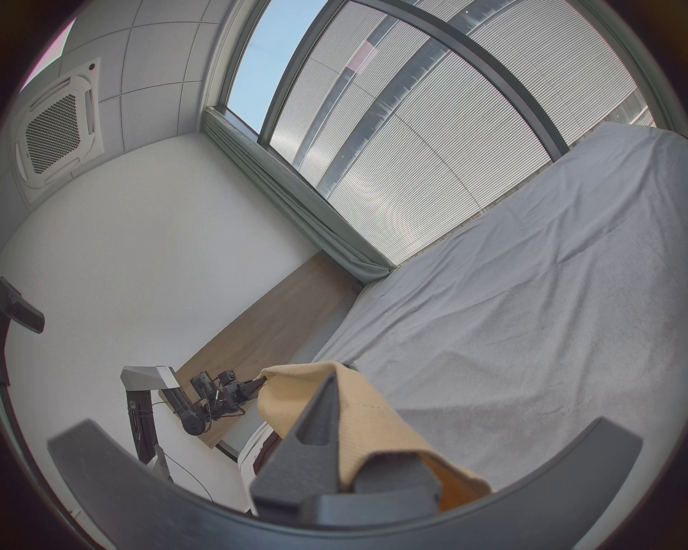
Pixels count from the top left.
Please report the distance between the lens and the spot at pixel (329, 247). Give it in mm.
The camera is 1418 millimeters from the spot at pixel (329, 247).
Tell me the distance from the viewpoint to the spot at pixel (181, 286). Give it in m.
Approximately 0.877 meters.
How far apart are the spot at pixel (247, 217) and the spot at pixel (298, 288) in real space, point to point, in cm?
I get 72.1 centimeters.
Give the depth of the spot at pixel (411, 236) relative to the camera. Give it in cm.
Estimated at 122.2 centimeters.
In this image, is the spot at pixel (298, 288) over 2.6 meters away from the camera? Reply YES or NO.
NO
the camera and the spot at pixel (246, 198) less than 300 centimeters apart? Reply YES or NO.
YES
